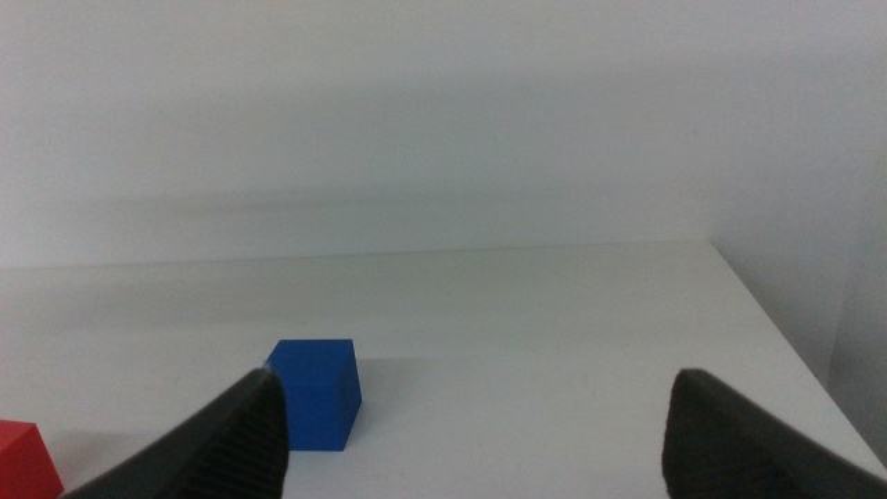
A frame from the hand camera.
(1) What is the current distance between the fingertips and the blue cube located at x=315, y=392? In millimeters, please.
Solution: Around 271mm.
(2) What is the forward (approach-axis) distance from the jaw tips to the red cube located at x=25, y=458? In millimeters, please.
Solution: Around 180mm.
(3) Is the red cube located at x=25, y=458 on the left or right of the gripper as seen in the photo?
Solution: Left.
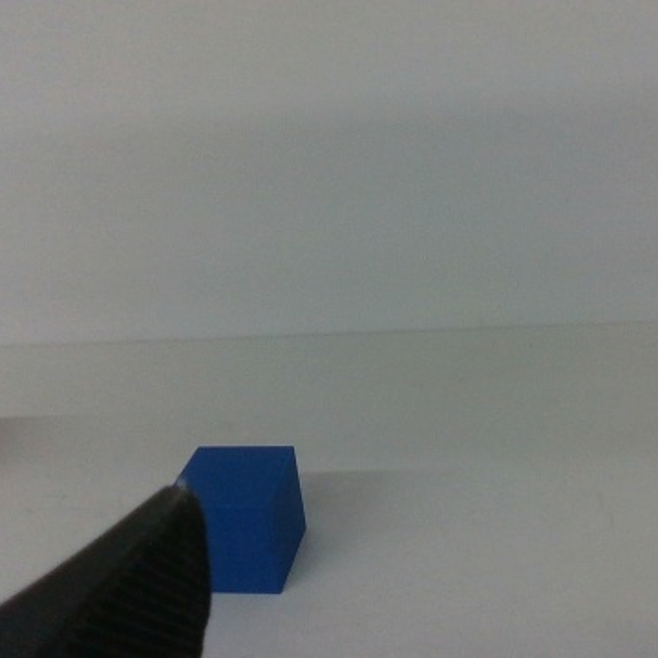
(4) What is the current distance between the fingertips and the blue cube? In millimeters, please.
Solution: Around 271mm.
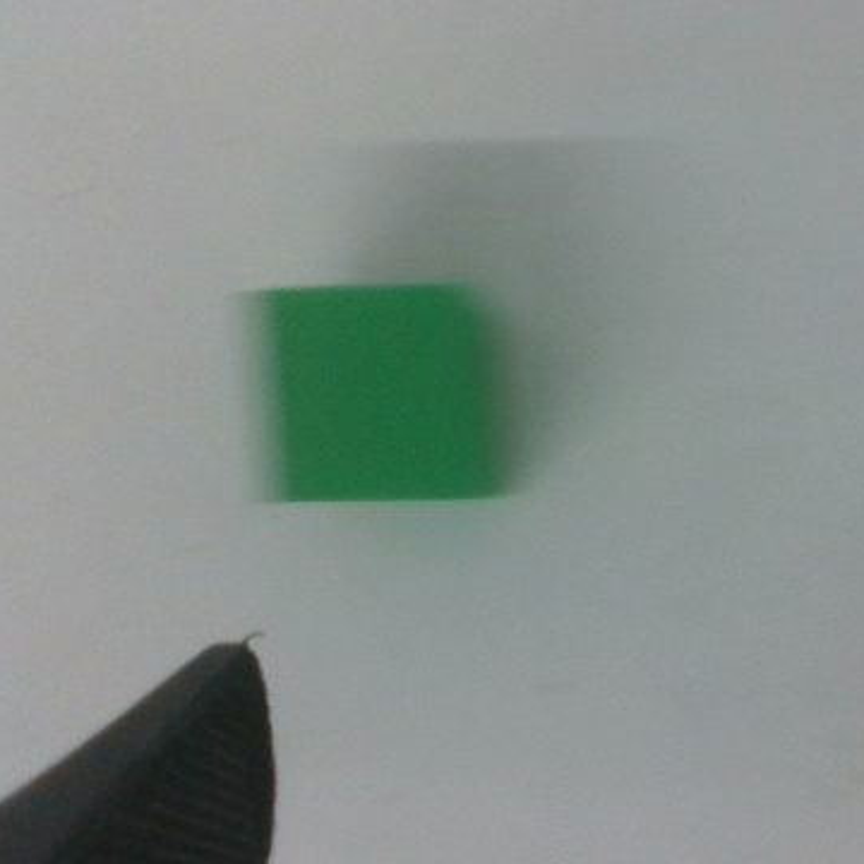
(5) What is the current distance between the fingertips and the green cube? In millimeters, please.
Solution: Around 136mm.
